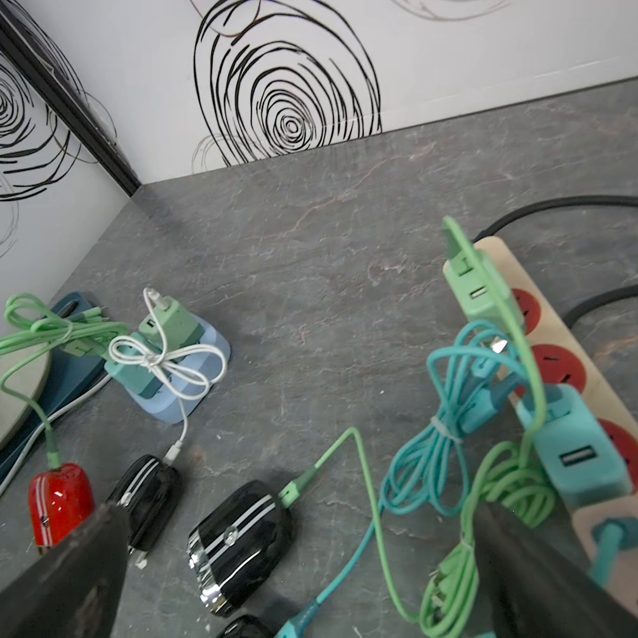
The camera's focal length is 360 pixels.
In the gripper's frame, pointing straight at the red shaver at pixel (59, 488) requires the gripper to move down.
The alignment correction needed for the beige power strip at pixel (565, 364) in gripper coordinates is 5.9 in to the right and 1.0 in down.
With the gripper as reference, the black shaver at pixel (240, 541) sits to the left.
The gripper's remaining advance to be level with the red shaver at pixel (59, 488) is 5.5 in.
